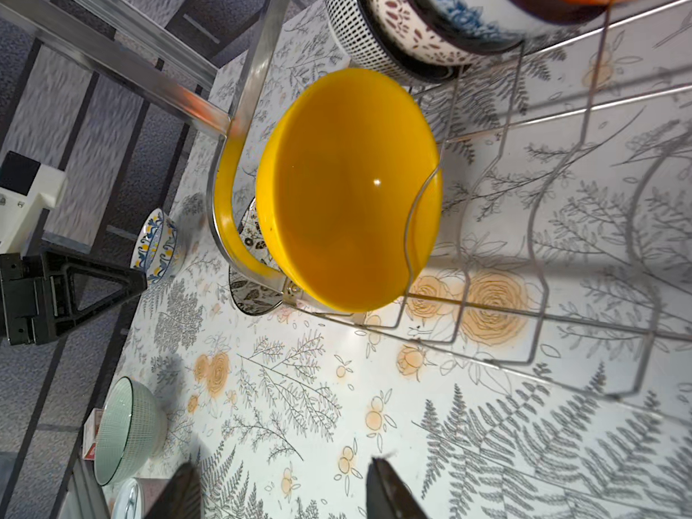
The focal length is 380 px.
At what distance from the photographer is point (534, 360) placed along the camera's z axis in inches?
8.09

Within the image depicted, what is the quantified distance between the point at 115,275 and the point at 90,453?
42.2 cm

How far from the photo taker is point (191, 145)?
0.731 m

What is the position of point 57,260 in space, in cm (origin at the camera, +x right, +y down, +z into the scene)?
(-21.7, 0.0, 25.1)

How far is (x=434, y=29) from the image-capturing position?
18.1cm

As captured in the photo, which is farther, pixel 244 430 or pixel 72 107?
pixel 72 107

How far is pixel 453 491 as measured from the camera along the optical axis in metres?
0.210

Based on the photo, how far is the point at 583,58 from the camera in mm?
237

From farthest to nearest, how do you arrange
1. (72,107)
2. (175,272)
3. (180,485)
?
1. (72,107)
2. (175,272)
3. (180,485)

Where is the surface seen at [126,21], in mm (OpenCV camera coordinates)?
(-393, -397, 622)

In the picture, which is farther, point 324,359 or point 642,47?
point 324,359

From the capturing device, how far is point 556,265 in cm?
21.3

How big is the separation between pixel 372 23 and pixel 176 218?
0.536m

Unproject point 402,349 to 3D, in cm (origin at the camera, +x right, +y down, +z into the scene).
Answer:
(3.4, 5.4, 25.5)

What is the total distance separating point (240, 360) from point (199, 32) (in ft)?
1.891

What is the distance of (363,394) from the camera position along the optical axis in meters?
0.264

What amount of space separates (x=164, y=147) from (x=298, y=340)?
0.559m

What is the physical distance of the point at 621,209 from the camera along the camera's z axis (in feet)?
0.664

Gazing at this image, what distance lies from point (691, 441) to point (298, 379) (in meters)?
0.223

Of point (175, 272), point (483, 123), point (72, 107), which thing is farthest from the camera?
point (72, 107)

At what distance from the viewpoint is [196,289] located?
0.492 m

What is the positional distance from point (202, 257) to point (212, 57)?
0.409 meters

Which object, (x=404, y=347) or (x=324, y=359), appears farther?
(x=324, y=359)
